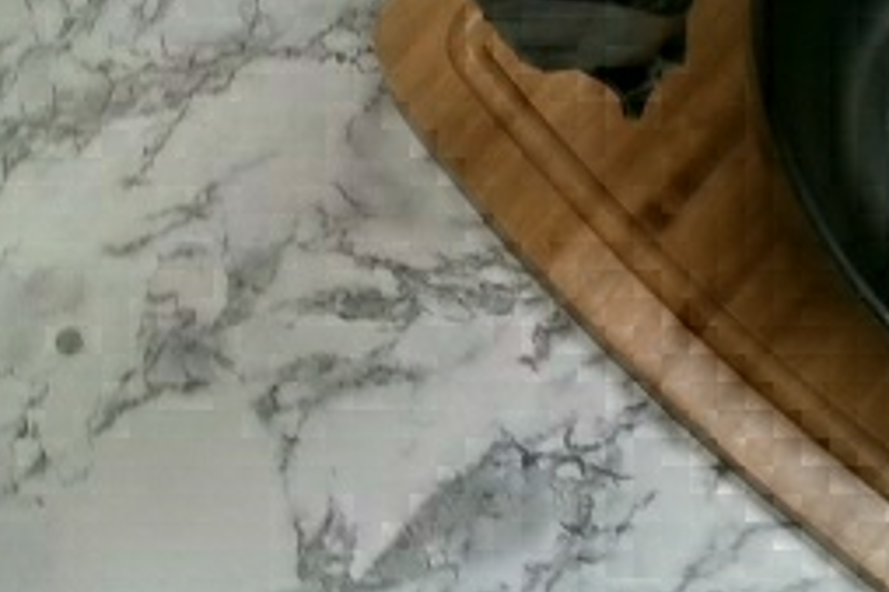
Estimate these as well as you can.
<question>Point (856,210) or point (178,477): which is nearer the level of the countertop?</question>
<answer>Point (178,477).</answer>
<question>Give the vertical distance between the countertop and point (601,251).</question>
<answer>0.7 inches.</answer>
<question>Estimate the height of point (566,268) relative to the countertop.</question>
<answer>0.7 inches.</answer>
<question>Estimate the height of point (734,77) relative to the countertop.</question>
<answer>0.7 inches.</answer>
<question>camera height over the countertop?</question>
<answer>10.3 inches.</answer>
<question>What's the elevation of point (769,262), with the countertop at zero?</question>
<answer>0.7 inches.</answer>
